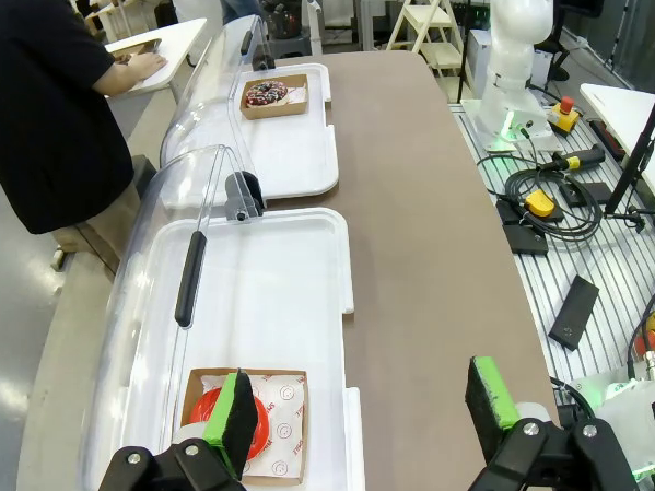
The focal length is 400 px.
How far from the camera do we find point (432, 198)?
630 mm

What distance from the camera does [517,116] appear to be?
34.50 inches

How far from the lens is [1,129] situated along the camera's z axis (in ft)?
1.96

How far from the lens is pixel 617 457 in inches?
2.65

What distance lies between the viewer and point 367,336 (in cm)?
49.1

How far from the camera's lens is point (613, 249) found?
70.7 centimetres

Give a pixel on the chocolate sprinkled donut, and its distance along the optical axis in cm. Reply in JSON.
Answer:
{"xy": [267, 93], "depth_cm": 79.5}

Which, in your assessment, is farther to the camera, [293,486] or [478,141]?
[478,141]

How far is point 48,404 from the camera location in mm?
1329

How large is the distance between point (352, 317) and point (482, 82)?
6.716 ft

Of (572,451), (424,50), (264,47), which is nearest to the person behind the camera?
(572,451)

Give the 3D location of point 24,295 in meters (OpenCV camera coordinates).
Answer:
(-1.643, 0.261, 1.698)

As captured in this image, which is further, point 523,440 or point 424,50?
point 424,50

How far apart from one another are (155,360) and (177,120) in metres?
0.39

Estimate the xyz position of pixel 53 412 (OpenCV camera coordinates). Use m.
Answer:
(-1.182, 0.712, 1.308)

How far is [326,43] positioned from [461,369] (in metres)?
3.30

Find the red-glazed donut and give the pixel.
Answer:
(261, 429)

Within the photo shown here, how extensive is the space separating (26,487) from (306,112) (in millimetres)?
1797

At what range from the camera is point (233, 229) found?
604 millimetres
